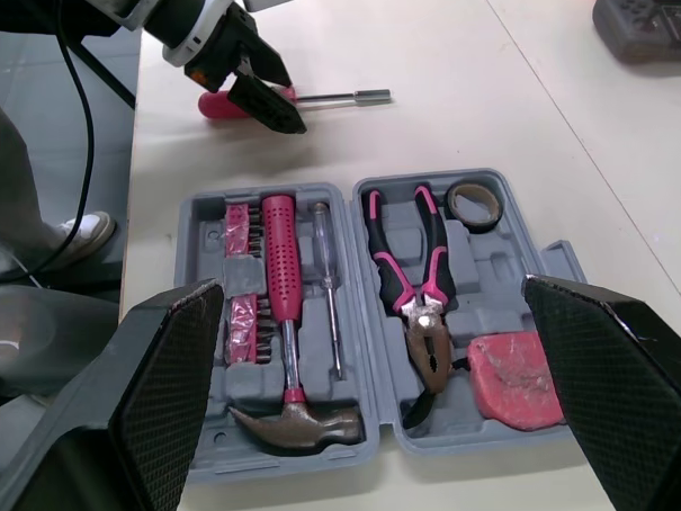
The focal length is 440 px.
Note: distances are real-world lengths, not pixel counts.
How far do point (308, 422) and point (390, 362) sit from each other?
60 mm

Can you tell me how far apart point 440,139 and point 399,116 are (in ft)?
0.148

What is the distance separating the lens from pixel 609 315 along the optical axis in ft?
0.240

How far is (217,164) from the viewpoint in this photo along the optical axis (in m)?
0.370

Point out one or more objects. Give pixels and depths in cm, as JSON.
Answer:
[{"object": "small screwdriver", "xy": [328, 281], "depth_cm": 30.2}]

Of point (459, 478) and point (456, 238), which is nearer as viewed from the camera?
point (459, 478)

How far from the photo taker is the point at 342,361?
270 millimetres

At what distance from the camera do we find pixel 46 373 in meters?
0.380

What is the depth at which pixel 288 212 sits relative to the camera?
1.080ft

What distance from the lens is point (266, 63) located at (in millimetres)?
369

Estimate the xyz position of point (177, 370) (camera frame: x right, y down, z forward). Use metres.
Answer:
(-0.027, 0.019, 0.073)

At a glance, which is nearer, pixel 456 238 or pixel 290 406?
pixel 290 406

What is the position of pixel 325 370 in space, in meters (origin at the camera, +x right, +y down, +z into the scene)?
(-0.009, 0.070, 0.268)

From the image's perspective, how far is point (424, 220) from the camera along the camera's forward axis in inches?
12.91

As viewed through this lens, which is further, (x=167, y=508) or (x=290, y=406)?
(x=290, y=406)

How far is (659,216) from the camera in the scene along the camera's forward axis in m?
0.356

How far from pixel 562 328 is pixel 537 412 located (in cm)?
19.1

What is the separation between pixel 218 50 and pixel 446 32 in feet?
0.892
